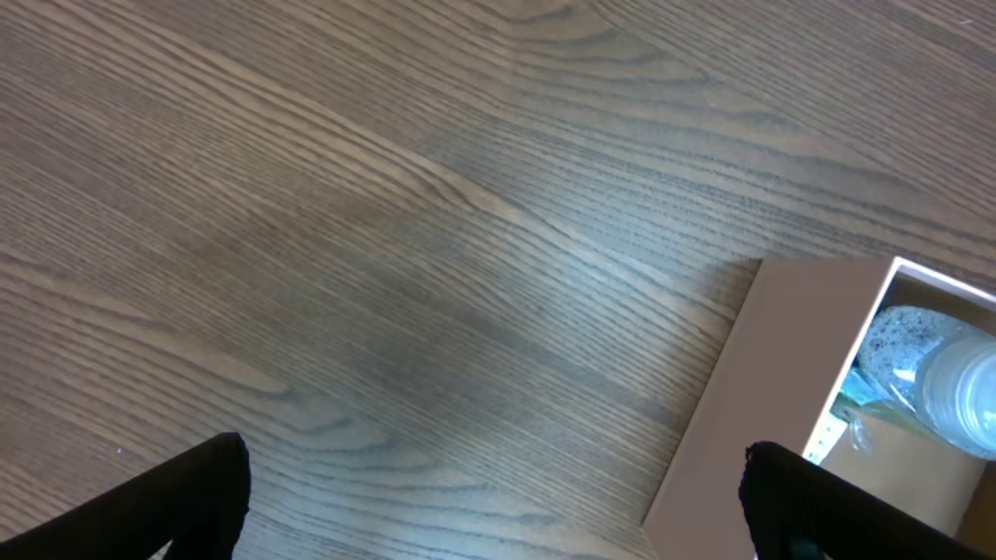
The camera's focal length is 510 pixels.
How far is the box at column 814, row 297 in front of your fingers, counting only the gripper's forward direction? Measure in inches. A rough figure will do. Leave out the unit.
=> 6
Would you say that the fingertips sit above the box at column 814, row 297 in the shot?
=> no
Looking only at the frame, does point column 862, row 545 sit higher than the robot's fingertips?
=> no
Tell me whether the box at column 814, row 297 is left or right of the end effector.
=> right
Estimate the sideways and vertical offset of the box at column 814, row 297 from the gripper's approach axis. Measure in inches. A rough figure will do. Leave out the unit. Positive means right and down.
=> (6, 2)
